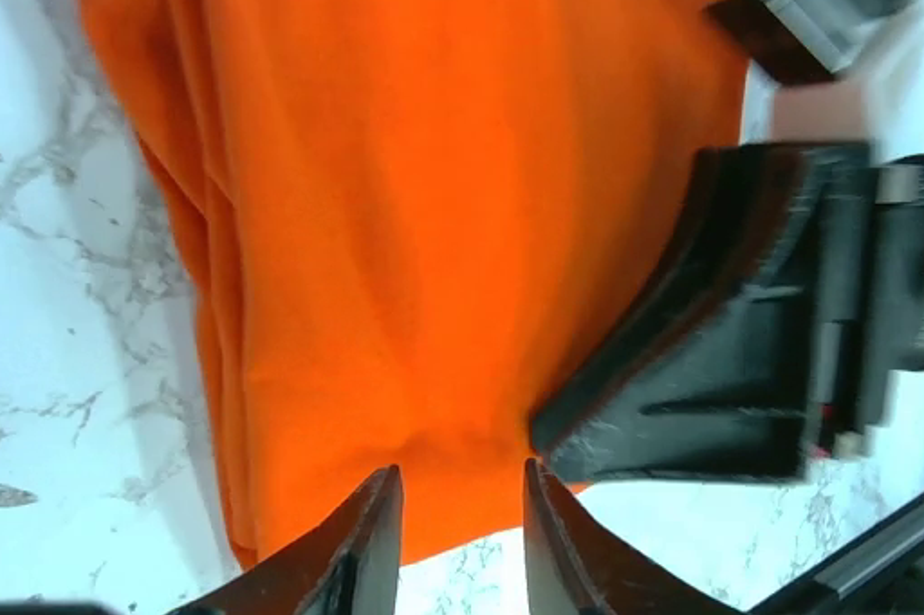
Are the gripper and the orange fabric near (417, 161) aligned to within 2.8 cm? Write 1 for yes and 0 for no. 1
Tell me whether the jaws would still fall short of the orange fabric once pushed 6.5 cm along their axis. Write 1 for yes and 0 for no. 1
